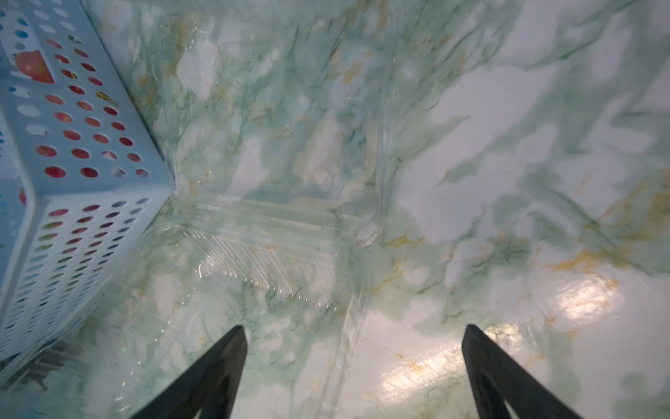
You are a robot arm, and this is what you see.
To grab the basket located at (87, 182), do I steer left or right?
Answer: Looks like left.
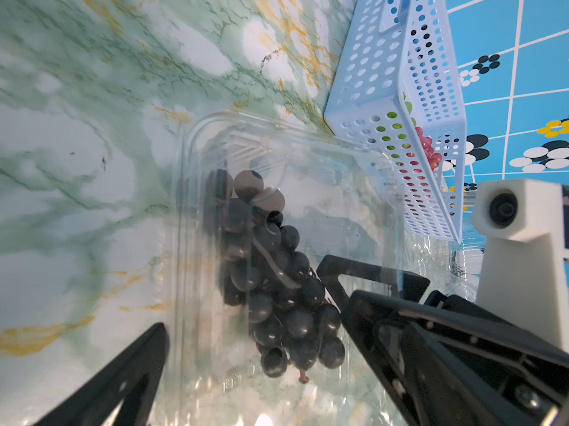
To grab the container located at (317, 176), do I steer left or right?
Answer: Looks like right.
